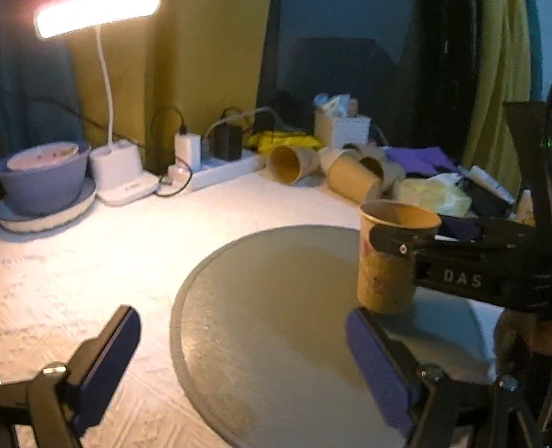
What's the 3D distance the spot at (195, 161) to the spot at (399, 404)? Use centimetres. 48.3 centimetres.
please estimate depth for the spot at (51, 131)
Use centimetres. 38.1 centimetres.
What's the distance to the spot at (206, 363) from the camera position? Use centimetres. 20.4 centimetres.
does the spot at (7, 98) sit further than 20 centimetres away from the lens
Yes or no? Yes.
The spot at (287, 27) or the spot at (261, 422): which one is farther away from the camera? The spot at (287, 27).
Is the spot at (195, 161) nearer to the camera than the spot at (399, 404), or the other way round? The spot at (399, 404).
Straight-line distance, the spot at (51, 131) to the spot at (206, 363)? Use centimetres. 46.0 centimetres.
